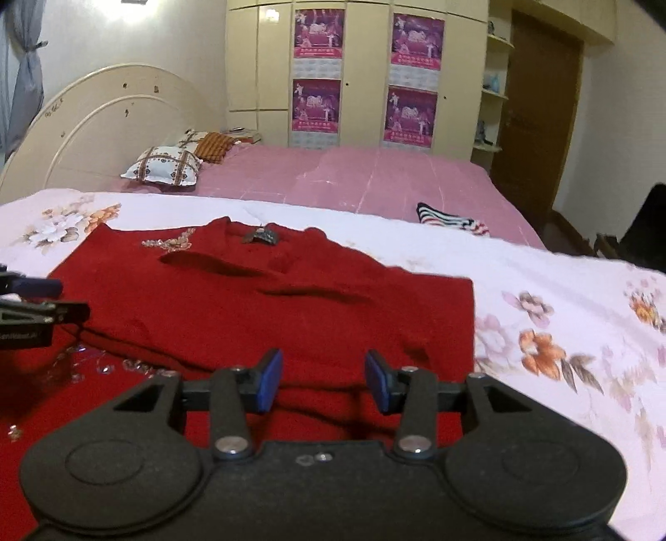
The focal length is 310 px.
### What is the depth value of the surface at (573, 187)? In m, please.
2.319 m.

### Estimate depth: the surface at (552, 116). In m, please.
2.077 m.

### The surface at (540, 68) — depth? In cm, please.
181.9 cm.

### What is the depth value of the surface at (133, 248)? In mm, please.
316 mm.

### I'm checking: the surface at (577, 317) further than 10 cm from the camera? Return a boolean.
True

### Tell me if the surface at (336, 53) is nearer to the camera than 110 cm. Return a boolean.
False

